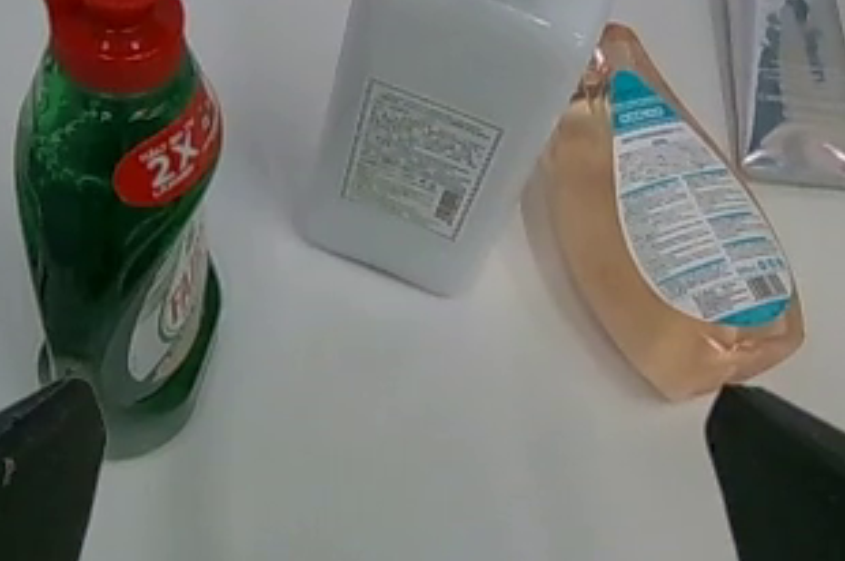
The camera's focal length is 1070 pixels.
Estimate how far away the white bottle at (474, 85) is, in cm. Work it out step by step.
Actual size ≈ 7.1 cm
Opposite edges: (348, 29), (555, 121)
Size in the image = √((555 − 348)² + (121 − 29)²) = 227 px
Depth = focal length × actual size / size in the image = 1070 × 7.1 / 227 = 33.5 cm
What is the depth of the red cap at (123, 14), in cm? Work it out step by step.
Actual size ≈ 2.8 cm
Opposite edges: (54, 27), (180, 4)
Size in the image = √((180 − 54)² + (27 − 4)²) = 128 px
Depth = focal length × actual size / size in the image = 1070 × 2.8 / 128 = 23.4 cm
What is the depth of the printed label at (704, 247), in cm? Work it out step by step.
Actual size ≈ 10.5 cm
Opposite edges: (614, 112), (756, 325)
Size in the image = √((756 − 614)² + (325 − 112)²) = 256 px
Depth = focal length × actual size / size in the image = 1070 × 10.5 / 256 = 43.9 cm
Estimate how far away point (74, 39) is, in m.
0.233
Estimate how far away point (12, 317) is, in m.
0.399
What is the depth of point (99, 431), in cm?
15.4
